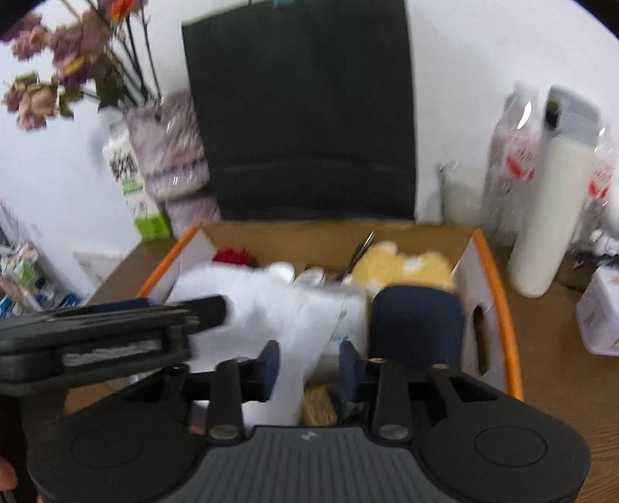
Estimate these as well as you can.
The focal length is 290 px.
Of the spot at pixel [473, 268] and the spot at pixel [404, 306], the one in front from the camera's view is the spot at pixel [404, 306].
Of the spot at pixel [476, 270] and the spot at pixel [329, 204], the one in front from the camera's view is the spot at pixel [476, 270].
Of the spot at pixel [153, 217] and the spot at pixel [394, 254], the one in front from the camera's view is the spot at pixel [394, 254].
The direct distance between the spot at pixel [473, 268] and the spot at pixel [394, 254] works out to 0.081 meters.
